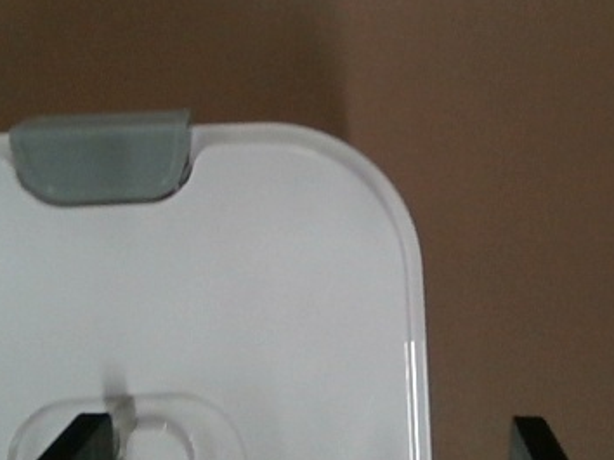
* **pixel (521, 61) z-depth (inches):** 16.0
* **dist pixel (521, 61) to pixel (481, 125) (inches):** 1.9
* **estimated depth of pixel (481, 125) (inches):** 16.1
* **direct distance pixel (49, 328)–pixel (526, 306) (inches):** 11.2
